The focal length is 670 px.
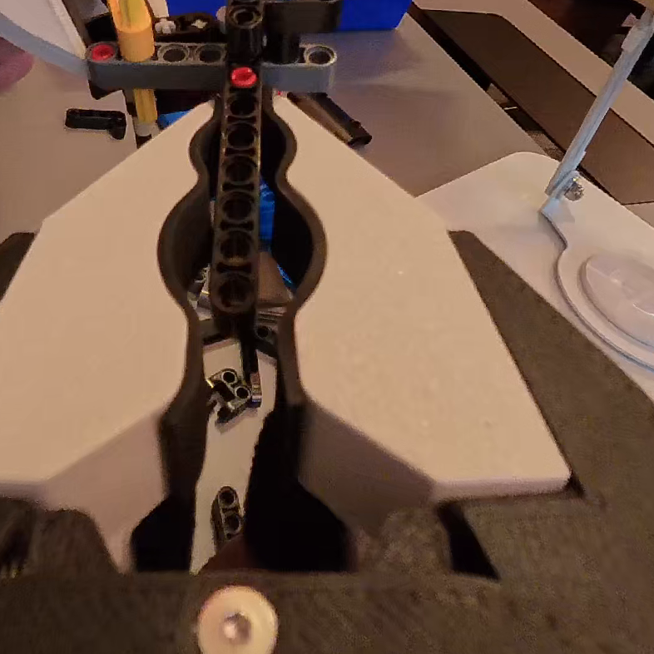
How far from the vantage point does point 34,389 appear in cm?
7.2

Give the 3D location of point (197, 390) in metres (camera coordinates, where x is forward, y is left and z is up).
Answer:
(0.075, 0.015, -0.006)

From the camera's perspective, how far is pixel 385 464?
0.236ft

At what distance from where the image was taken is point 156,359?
0.077 m

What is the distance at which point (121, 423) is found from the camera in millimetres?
71

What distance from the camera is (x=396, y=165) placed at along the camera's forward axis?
405mm

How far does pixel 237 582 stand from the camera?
0.058m

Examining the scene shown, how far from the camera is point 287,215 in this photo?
0.101m

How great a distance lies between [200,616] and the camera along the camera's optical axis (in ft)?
0.184

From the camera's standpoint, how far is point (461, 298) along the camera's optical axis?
3.47 inches

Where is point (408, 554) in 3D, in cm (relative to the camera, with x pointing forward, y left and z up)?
(6.5, -0.6, -1.8)
